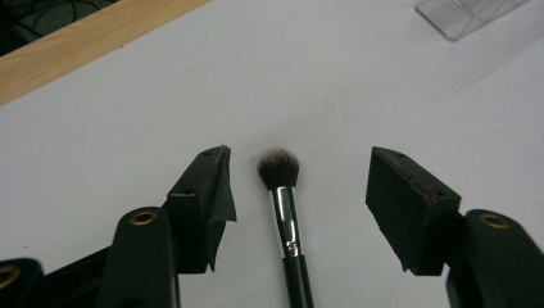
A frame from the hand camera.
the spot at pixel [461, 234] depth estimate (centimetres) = 7
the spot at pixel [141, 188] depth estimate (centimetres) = 24
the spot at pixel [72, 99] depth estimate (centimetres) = 28
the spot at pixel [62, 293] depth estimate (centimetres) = 6
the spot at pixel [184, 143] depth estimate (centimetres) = 25
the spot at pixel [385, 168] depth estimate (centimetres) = 9
